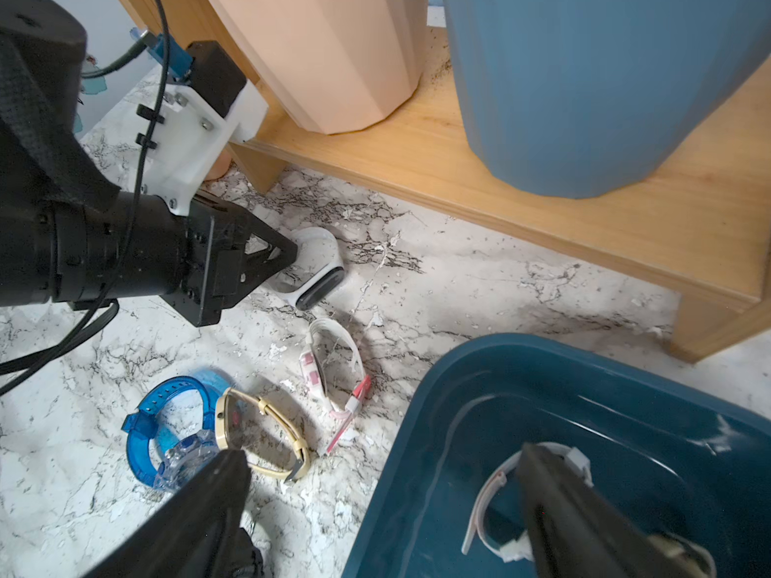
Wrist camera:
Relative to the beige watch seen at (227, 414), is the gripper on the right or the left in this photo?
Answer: right
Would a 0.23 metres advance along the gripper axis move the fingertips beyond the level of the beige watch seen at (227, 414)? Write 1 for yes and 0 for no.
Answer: 1
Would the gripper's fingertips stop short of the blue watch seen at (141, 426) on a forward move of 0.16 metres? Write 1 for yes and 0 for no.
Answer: 0
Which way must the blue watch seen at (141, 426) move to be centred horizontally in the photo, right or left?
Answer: right
